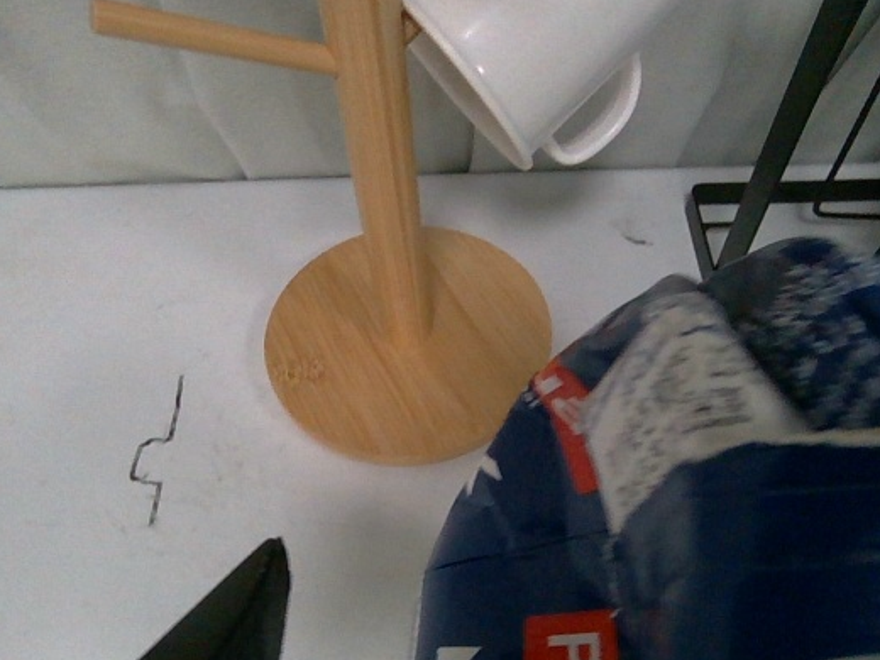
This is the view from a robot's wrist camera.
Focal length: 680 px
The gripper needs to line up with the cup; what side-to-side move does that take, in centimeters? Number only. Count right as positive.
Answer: 1.6
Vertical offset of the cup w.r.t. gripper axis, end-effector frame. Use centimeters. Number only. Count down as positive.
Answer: -6.0
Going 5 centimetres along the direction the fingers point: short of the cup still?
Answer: yes
